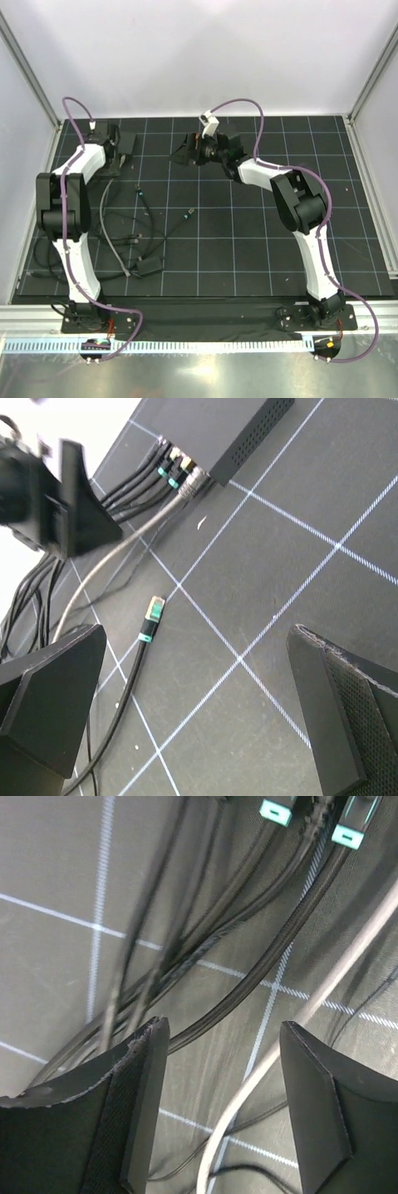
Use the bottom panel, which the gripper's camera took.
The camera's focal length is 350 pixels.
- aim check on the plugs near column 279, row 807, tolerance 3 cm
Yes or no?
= No.
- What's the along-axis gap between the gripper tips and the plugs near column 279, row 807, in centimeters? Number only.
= 5.1
